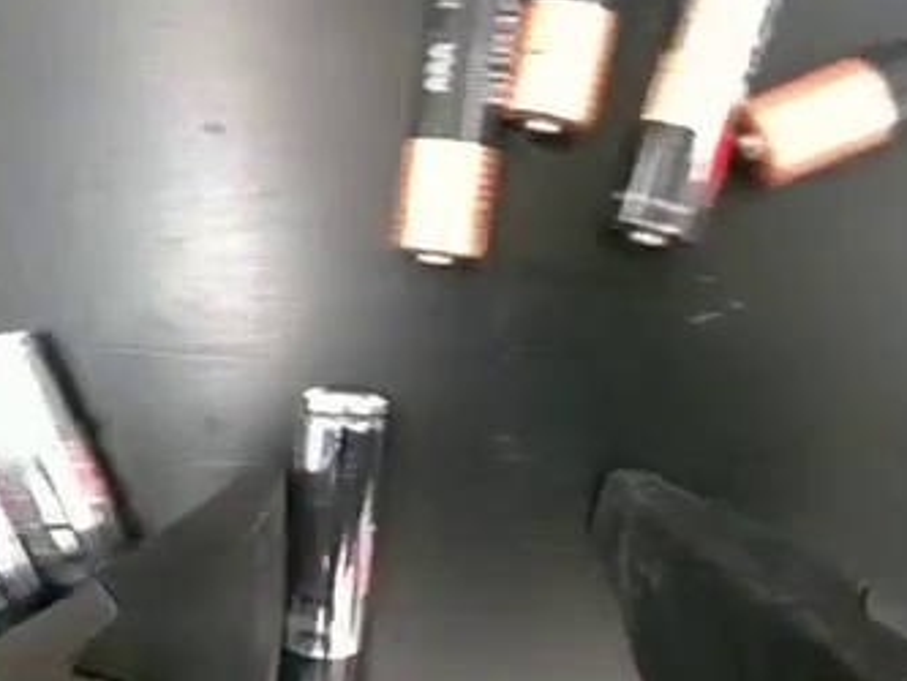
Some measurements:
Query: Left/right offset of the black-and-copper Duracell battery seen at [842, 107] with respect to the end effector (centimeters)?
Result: 4.0 cm to the right to line up with the black-and-copper Duracell battery seen at [842, 107].
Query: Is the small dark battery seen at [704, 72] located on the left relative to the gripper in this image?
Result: No.
